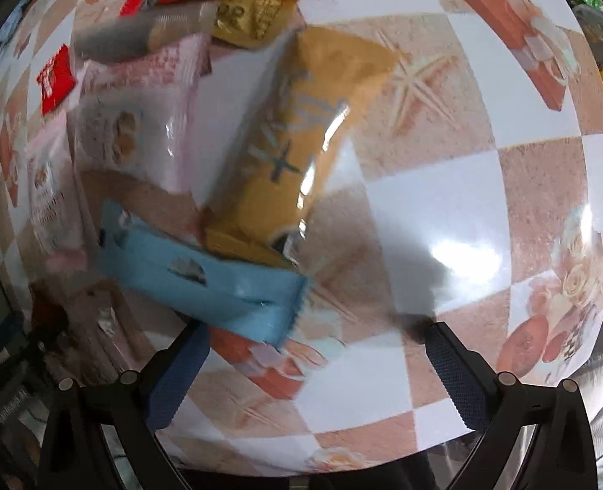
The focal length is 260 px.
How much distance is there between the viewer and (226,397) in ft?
0.410

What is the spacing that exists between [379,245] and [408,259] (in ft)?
0.043

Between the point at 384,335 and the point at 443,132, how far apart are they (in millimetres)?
83

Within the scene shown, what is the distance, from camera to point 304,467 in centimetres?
14.9

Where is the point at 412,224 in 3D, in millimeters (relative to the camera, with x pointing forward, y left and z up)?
(85, -39, 7)

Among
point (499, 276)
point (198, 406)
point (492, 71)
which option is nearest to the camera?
point (492, 71)

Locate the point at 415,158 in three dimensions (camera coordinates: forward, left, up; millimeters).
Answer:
(77, -38, 29)

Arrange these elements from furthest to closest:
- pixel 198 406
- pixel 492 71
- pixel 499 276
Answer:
pixel 198 406, pixel 499 276, pixel 492 71

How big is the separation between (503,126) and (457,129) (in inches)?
0.88

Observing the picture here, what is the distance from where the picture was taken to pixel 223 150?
0.082 metres

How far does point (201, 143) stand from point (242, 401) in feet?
0.427

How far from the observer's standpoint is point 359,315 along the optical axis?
0.099m

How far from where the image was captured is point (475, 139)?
72mm

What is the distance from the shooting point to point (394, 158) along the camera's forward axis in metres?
0.078

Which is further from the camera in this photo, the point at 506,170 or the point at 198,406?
the point at 198,406

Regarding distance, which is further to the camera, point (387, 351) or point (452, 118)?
point (387, 351)

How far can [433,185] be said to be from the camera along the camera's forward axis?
7.9cm

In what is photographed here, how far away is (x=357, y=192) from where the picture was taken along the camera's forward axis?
3.29 inches

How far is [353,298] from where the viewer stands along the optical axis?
9.6cm

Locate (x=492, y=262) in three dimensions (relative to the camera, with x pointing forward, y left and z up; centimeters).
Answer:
(8.5, -7.8, -0.7)

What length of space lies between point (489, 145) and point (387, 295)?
0.071m
